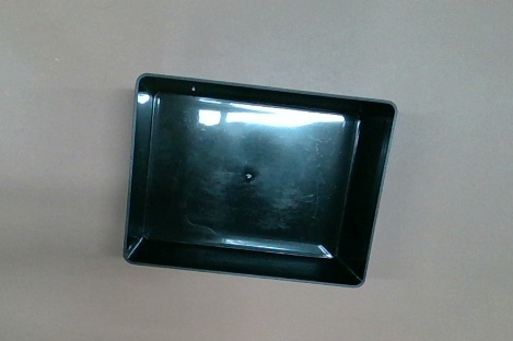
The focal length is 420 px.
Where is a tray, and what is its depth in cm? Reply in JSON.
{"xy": [257, 180], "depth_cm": 63.2}
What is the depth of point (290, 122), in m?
0.614
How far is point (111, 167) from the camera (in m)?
0.633
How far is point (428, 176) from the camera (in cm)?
62.6
